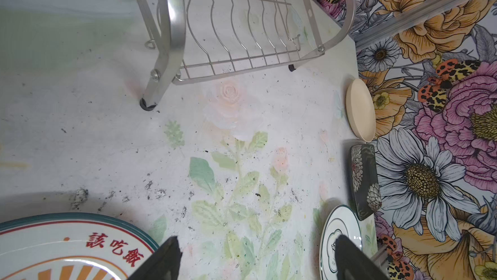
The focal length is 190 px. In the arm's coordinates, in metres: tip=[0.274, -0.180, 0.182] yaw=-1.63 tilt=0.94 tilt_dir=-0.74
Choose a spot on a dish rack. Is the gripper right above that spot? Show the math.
Dish rack: at (167, 36)
Where the gripper would land: (161, 213)
Error right in the picture ≈ -0.041 m, ignoring height (the point only appears right of the landing spot because of the viewpoint)
Error up in the picture ≈ 0.117 m
Picture right, in the arm's axes = (cos(yaw), sin(yaw)) = (cos(-1.63), sin(-1.63)) = (-0.059, -0.998)
Picture up, in the arm's axes = (-sin(yaw), cos(yaw)) = (0.998, -0.059)
Move = error right × picture right + error up × picture up = -0.041 × (-0.059, -0.998) + 0.117 × (0.998, -0.059) = (0.119, 0.034) m
Goal = tip + move = (0.274, -0.180) + (0.119, 0.034) = (0.393, -0.146) m
Distance to move = √(0.119² + 0.034²) = 0.124 m
Lined up (within 0.02 m)? 0.124 ≥ 0.02, so no
